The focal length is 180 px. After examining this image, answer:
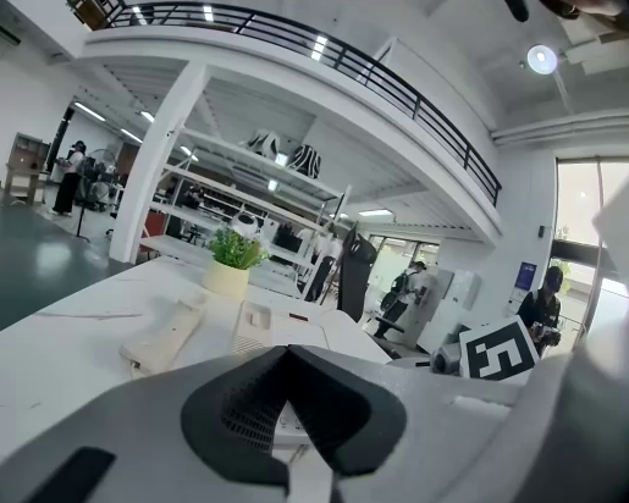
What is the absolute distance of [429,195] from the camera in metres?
2.974

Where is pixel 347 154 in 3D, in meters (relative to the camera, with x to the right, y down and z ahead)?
(0.569, -1.581, 2.822)

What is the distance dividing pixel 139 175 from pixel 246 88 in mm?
1854

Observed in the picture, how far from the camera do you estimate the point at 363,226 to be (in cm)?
527.5

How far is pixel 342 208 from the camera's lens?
1.970m

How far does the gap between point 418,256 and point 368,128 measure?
3.584m

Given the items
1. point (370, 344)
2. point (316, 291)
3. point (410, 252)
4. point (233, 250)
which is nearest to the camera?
point (233, 250)

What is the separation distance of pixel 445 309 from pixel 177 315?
4.228 metres

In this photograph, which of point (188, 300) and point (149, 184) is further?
point (149, 184)

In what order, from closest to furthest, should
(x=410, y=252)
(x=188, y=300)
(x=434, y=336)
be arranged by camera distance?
(x=188, y=300) < (x=434, y=336) < (x=410, y=252)

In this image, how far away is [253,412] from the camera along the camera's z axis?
6.4cm

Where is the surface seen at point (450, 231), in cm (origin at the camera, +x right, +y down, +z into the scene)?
(306.3, -44.7, 375.9)

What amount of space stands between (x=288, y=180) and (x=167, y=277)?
1947 millimetres

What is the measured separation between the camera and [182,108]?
4.335 ft

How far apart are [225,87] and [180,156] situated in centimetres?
319.1

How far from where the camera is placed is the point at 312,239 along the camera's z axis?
241.7 centimetres

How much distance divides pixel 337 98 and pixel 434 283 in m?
3.798

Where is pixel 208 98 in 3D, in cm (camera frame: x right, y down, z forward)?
(-168.6, -261.8, 222.8)

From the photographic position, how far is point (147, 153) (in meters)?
1.239

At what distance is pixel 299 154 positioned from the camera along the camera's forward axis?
5.941 ft

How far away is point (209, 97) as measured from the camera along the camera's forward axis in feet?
7.228

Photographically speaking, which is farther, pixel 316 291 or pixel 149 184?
pixel 316 291

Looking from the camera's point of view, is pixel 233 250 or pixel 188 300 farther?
pixel 233 250
